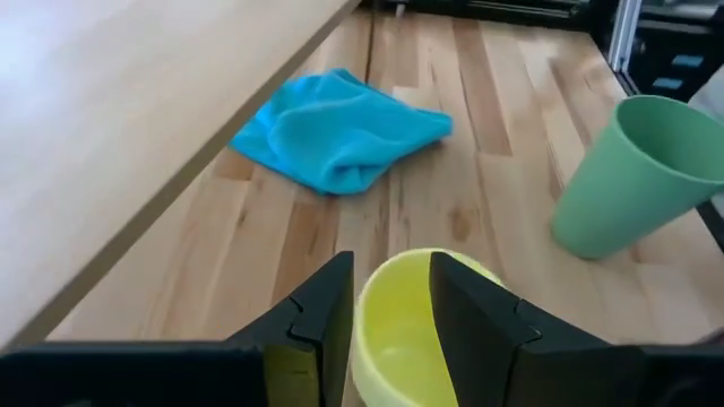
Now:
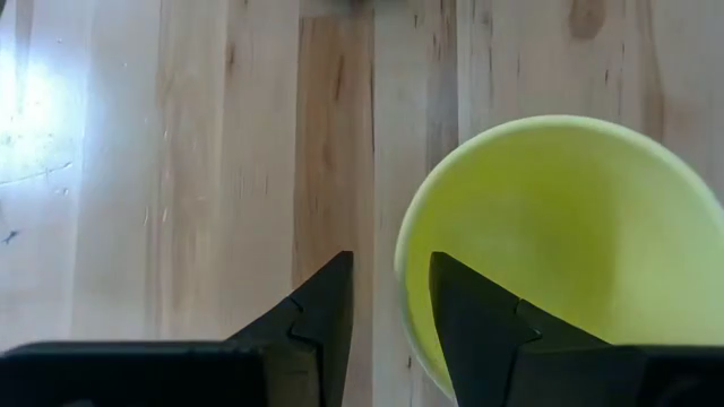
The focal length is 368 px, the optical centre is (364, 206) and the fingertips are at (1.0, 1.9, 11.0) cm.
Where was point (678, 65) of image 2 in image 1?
[510, 262]
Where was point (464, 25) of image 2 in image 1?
[393, 223]
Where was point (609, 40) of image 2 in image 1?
[473, 243]
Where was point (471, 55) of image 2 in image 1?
[397, 240]
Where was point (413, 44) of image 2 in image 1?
[362, 229]
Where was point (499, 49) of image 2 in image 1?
[413, 238]
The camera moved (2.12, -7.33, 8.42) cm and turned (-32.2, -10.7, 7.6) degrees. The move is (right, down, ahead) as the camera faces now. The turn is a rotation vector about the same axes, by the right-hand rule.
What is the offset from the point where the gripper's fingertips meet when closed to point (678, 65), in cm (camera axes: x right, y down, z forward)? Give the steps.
In image 1: (510, 262)
Lens distortion: small
With the camera's turn undone = (510, 262) rotated by (32.2, 10.7, -7.6) degrees = (611, 9)
Shift in x = 611 - 678 = -67 px
Pixels from centre = 611 - 364 = 247 px
Depth = (focal length · move right - pixels from centre · move ahead) / shift = (368 · 2.12 - 247 · 8.42) / (-67) = (780.16 - 2079.74) / (-67) = -1299.58 / (-67) = 19.4 cm
Right of the camera ≈ 16.8 cm
Down from the camera ≈ -7.6 cm
From the fingertips = (right, down, depth) - fingertips = (16.8, -7.6, 19.4) - (1.0, 1.9, 11.0) = (15.8, -9.5, 8.4) cm
If I closed now, would that point be between the fingertips? no
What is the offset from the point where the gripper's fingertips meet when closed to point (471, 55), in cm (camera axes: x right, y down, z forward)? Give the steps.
In image 1: (397, 240)
Lens distortion: small
With the camera's turn undone = (397, 240) rotated by (32.2, 10.7, -7.6) degrees = (468, 5)
Shift in y = 5 - 55 = -50 px
Pixels from centre = 5 - 206 = -201 px
Depth = (focal length · move down - pixels from centre · move ahead) / shift = (368 · (-7.33) - (-201) · 8.42) / (-50) = (-2697.44 - (-1692.42)) / (-50) = -1005.02 / (-50) = 20.1 cm
Right of the camera = (x - centre x) · depth / focal length = (471 - 364) · 20.1 / 368 = 5.8 cm
Down from the camera = (y - centre y) · depth / focal length = (55 - 206) · 20.1 / 368 = -8.2 cm
From the fingertips = (right, down, depth) - fingertips = (5.8, -8.2, 20.1) - (1.0, 1.9, 11.0) = (4.8, -10.1, 9.1) cm
If I closed now, would that point be between the fingertips? no
